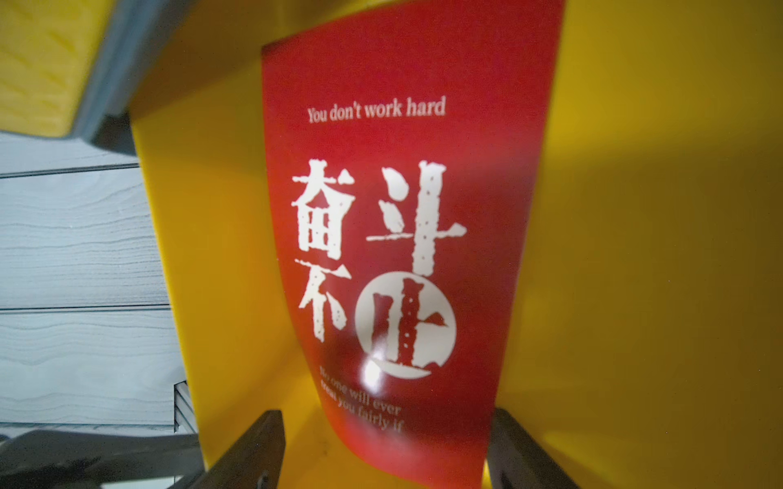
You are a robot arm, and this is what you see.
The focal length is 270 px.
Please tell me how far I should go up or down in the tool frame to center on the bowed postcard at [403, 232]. It's 5.7 centimeters up in the gripper's frame.
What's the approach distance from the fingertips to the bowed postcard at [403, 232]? Close to 1.5 centimeters.
